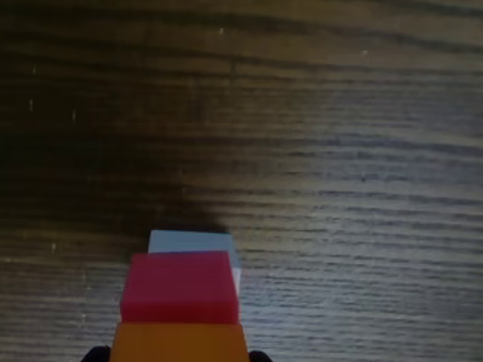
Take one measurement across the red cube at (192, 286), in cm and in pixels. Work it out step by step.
Real span ≈ 2.4 cm
Opposite edges: (126, 285), (235, 287)
Span in the image = sqrt((235 - 126)^2 + (287 - 285)^2) = 109 px
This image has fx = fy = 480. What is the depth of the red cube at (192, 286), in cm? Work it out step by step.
Depth = focal length * real span / span in the image = 480 * 2.4 / 109 = 10.6 cm
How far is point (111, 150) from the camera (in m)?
0.147
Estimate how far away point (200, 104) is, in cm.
14.3
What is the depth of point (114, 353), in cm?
8.5
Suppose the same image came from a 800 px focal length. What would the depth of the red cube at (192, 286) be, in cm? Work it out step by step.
Depth = focal length * real span / span in the image = 800 * 2.4 / 109 = 17.6 cm
